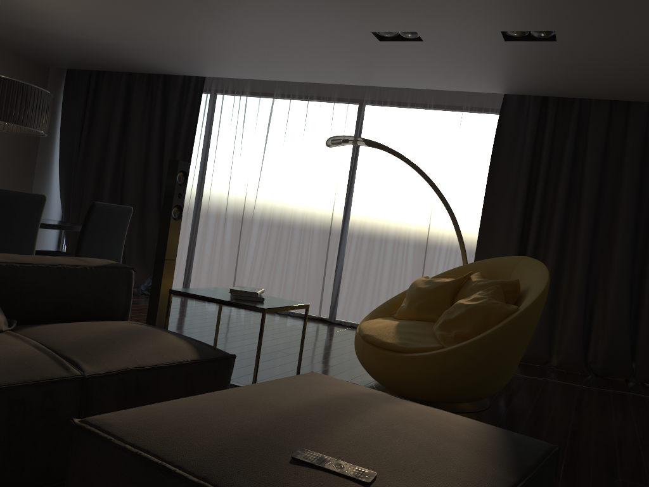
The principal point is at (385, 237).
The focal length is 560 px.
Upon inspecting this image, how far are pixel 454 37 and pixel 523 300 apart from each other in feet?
6.41

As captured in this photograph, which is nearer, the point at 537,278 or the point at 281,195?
the point at 537,278

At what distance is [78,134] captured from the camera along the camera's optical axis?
689 cm

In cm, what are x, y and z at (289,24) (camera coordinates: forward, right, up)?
(423, -73, 162)

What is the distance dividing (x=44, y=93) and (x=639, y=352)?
17.4 ft

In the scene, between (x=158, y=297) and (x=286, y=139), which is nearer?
(x=158, y=297)

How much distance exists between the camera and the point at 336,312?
6086 millimetres

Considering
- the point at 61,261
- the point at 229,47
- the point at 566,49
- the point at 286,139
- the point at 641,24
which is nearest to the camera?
the point at 61,261

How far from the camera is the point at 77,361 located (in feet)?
6.36

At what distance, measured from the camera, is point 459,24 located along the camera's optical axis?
379cm

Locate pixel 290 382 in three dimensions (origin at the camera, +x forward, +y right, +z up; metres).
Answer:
(2.04, -0.35, -0.53)

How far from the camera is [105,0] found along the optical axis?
4278 mm

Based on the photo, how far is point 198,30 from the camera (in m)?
4.67

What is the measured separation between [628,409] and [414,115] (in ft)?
11.5

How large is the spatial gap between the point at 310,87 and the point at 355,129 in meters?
0.72

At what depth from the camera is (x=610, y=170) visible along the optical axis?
517 centimetres

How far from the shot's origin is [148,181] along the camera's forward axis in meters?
6.59

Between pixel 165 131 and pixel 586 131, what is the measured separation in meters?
4.75

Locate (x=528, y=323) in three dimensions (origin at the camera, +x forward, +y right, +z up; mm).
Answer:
(3158, 806, -482)

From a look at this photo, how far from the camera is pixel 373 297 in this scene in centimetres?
603

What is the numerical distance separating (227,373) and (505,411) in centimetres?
194

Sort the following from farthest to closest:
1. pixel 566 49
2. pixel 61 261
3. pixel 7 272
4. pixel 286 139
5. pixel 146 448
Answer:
pixel 286 139 > pixel 566 49 > pixel 61 261 > pixel 7 272 > pixel 146 448

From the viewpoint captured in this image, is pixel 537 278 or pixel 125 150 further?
pixel 125 150
